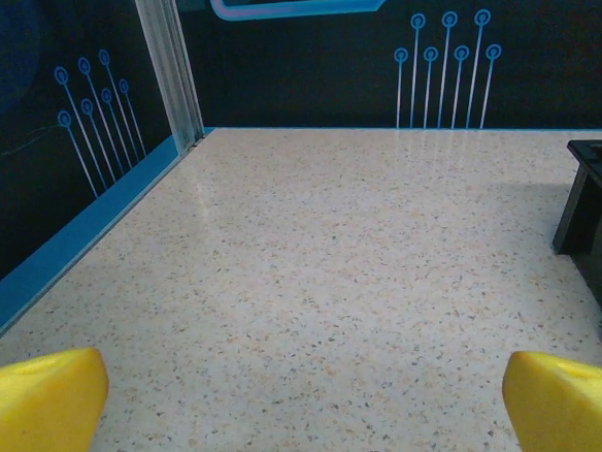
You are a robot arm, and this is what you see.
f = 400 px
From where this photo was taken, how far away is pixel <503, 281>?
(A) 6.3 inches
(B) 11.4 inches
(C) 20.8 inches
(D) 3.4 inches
B
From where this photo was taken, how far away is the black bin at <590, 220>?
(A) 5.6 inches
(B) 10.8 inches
B
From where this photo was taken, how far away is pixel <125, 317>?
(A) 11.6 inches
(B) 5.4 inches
A
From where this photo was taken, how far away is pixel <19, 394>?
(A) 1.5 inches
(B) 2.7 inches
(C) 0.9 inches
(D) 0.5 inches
B
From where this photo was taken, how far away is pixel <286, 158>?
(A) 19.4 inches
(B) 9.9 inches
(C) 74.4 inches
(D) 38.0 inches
A
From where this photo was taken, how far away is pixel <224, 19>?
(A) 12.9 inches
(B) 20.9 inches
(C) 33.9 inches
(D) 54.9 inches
B
